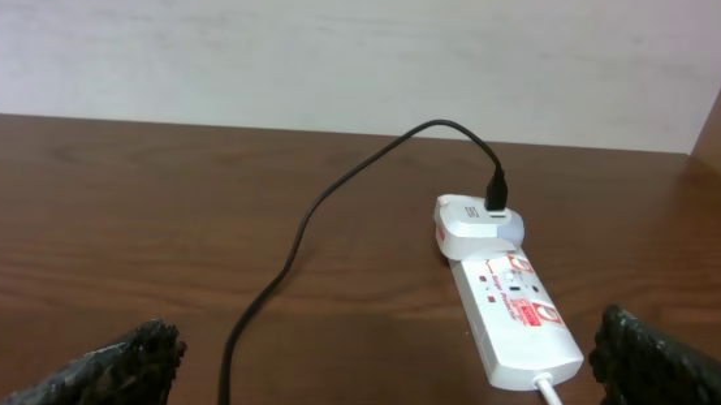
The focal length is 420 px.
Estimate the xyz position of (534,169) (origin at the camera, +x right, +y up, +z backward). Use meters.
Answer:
(0.232, 0.043, -0.554)

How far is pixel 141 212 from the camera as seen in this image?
0.42 metres

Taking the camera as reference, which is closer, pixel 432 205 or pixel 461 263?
pixel 461 263

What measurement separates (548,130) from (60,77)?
27.14 inches

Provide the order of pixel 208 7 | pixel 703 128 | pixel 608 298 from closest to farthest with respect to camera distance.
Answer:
pixel 608 298
pixel 208 7
pixel 703 128

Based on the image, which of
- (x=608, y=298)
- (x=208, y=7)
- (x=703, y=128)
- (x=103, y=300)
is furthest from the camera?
(x=703, y=128)

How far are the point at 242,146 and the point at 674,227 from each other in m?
0.53

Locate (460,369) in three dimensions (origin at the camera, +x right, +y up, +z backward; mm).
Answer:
(68, -113, -284)

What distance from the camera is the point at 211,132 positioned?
0.59 m

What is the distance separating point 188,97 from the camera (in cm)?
58.5

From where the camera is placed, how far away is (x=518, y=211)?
18.24 inches

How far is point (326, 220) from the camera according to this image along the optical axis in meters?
0.43

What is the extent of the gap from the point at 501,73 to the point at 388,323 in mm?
421

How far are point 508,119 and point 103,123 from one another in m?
0.58

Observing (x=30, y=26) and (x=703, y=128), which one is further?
(x=703, y=128)

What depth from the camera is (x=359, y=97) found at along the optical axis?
595 millimetres

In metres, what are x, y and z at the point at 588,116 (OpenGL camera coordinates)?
(0.344, 0.129, -0.622)

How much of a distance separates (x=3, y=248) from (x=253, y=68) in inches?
13.33

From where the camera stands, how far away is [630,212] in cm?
47.6

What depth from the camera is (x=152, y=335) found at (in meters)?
0.09

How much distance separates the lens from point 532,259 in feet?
1.28

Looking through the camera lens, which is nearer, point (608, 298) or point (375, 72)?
point (608, 298)

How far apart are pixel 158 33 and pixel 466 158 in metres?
0.43
